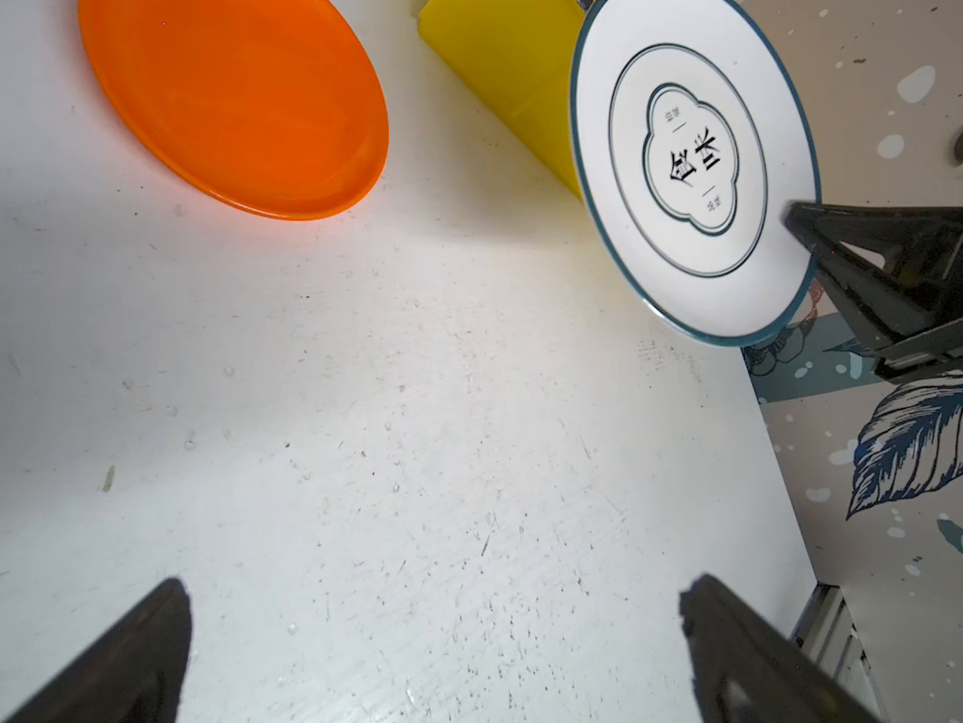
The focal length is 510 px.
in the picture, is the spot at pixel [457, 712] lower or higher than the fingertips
lower
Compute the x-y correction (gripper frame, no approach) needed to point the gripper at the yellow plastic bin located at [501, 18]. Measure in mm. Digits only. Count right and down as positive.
45, -100
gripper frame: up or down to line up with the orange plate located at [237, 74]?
up
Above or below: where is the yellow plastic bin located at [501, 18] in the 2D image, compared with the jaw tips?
above
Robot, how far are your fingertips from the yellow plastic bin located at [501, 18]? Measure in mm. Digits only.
346
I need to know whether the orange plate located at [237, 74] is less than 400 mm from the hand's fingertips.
yes
